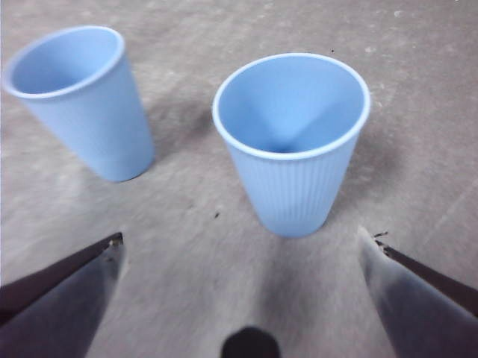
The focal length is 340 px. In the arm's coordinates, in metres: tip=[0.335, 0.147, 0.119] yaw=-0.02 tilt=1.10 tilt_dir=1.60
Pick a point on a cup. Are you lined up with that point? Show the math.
Cup: pixel (292, 138)
Where the gripper would land, going straight down: (257, 327)
Offset right in the image ~ 0.030 m
Offset up in the image ~ 0.118 m
Image right, in the arm's axes = (cos(yaw), sin(yaw)) = (cos(-0.02), sin(-0.02)) = (1.000, -0.020)
Image up, in the arm's axes = (-sin(yaw), cos(yaw)) = (0.020, 1.000)
Move = offset right * image right + offset up * image up = 0.030 * (1.000, -0.020) + 0.118 * (0.020, 1.000) = (0.032, 0.117) m
Target = tip + move = (0.335, 0.147) + (0.032, 0.117) = (0.367, 0.264) m
Length of the move = sqrt(0.032**2 + 0.117**2) = 0.121 m
Lined up (within 0.02 m)? 0.121 >= 0.02, so no
